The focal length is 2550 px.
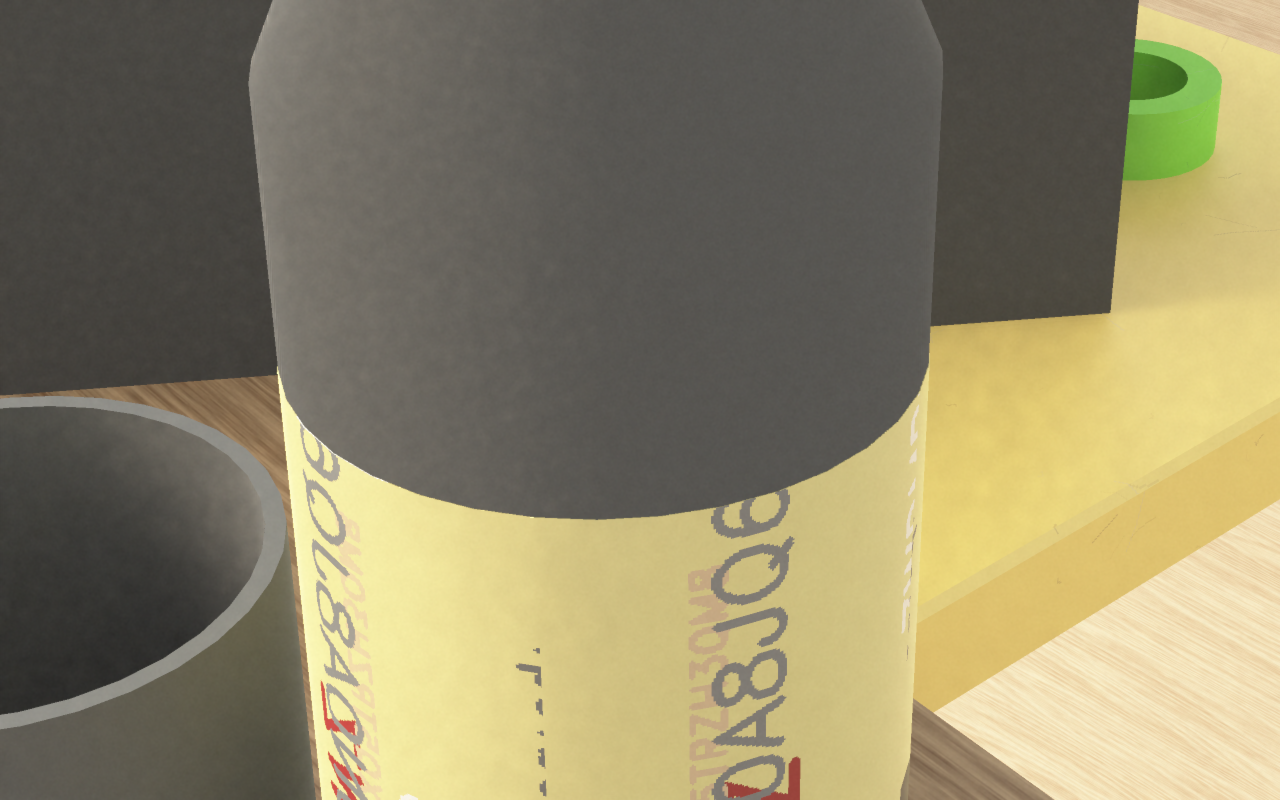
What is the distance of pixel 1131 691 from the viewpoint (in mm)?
1538

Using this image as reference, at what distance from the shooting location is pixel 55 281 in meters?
0.570

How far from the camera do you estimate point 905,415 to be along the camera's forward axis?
28.4 cm

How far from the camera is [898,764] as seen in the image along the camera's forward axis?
0.314m

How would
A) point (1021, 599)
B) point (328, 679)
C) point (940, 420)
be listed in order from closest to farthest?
point (328, 679), point (1021, 599), point (940, 420)

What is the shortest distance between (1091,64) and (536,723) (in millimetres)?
332

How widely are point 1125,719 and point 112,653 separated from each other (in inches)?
46.21

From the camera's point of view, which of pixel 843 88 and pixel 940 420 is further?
pixel 940 420

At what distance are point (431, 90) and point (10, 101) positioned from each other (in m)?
0.320

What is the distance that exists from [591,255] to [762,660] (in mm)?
56

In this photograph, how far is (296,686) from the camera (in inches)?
14.40

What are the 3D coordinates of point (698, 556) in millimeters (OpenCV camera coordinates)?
(6, 17, 271)

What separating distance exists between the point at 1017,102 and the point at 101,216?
20.6 cm

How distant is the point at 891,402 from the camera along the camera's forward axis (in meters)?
0.279

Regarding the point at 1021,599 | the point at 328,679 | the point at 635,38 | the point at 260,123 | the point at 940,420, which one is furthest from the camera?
the point at 940,420

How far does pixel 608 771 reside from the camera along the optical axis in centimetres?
28.4

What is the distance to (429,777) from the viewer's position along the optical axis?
0.292 m

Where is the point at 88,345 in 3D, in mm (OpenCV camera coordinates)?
(-125, -12, 579)

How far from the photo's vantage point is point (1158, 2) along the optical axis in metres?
2.454

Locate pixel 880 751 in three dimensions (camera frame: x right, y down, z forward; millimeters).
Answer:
(29, 42, 305)

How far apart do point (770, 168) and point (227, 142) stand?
0.325m

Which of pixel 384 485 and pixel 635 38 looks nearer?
pixel 635 38

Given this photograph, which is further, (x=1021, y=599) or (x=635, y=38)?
(x=1021, y=599)
